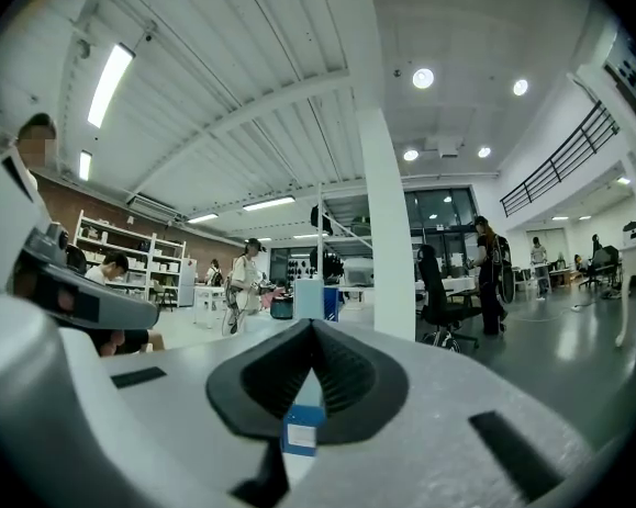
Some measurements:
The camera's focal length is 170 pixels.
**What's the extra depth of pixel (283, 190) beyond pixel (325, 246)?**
1.64 metres

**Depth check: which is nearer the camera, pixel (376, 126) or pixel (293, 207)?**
pixel (376, 126)

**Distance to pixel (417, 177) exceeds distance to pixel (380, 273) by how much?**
4.73 metres

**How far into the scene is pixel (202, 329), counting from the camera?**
2.70 metres

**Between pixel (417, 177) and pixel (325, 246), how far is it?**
6.46 metres

